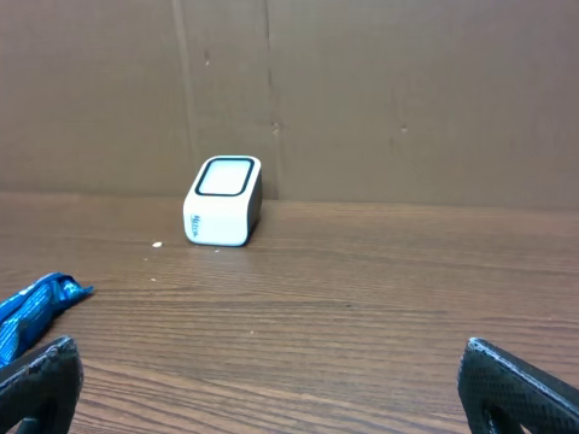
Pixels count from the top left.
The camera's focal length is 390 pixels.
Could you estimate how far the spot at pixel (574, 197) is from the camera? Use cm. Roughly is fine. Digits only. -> 58
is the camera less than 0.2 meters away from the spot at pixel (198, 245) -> No
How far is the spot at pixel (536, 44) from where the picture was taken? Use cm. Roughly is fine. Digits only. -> 51
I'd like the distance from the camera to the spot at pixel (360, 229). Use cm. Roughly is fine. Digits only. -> 55
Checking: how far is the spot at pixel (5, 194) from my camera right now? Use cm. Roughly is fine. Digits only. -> 76
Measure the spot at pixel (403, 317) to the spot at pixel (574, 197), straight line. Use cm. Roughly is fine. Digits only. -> 38
